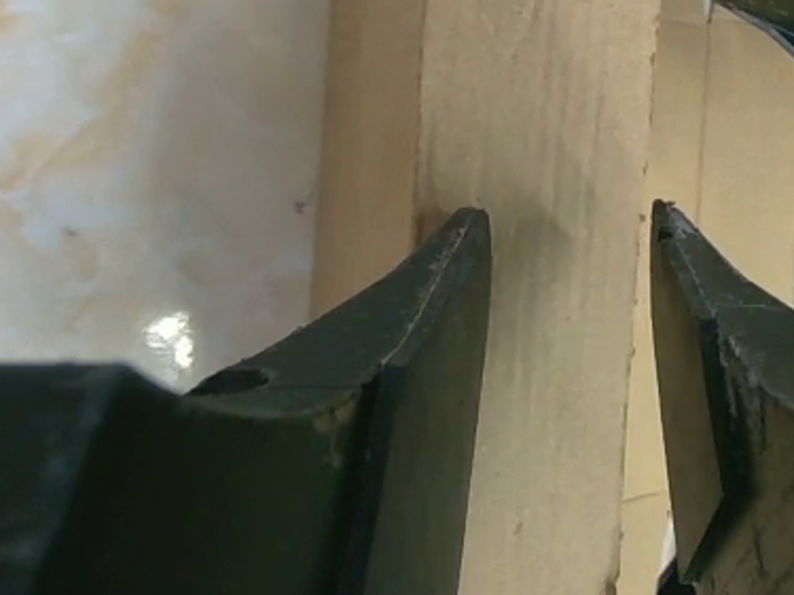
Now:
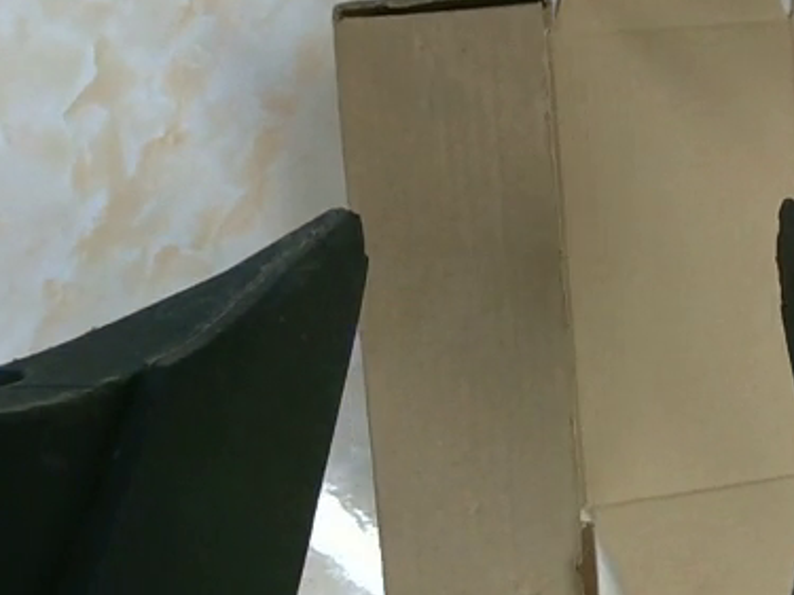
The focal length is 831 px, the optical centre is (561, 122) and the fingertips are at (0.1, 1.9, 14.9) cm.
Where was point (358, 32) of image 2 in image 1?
out of view
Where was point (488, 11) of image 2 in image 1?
out of view
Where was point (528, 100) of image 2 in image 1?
[636, 36]
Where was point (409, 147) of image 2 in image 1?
[503, 63]
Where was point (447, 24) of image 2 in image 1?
out of view
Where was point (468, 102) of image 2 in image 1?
[576, 25]
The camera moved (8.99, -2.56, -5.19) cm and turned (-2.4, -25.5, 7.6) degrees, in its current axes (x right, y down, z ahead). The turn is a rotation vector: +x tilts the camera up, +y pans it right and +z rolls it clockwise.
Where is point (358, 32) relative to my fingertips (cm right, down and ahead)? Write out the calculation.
In image 1: out of view, so can't triangulate
Estimated depth ≈ 19.3 cm
Right of the camera = (x − centre x) × depth / focal length = (358 − 561) × 19.3 / 831 = -4.7 cm
Down from the camera = (y − centre y) × depth / focal length = (32 − 122) × 19.3 / 831 = -2.1 cm
From the fingertips = (right, down, depth) − fingertips = (-4.7, -2.1, 19.3) − (0.1, 1.9, 14.9) = (-4.8, -4.0, 4.4) cm
Between the fingers? no
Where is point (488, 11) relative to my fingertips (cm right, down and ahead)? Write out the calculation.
In image 1: out of view, so can't triangulate
Estimated depth ≈ 19.3 cm
Right of the camera = (x − centre x) × depth / focal length = (488 − 561) × 19.3 / 831 = -1.7 cm
Down from the camera = (y − centre y) × depth / focal length = (11 − 122) × 19.3 / 831 = -2.6 cm
From the fingertips = (right, down, depth) − fingertips = (-1.7, -2.6, 19.3) − (0.1, 1.9, 14.9) = (-1.8, -4.5, 4.4) cm
Between the fingers? no
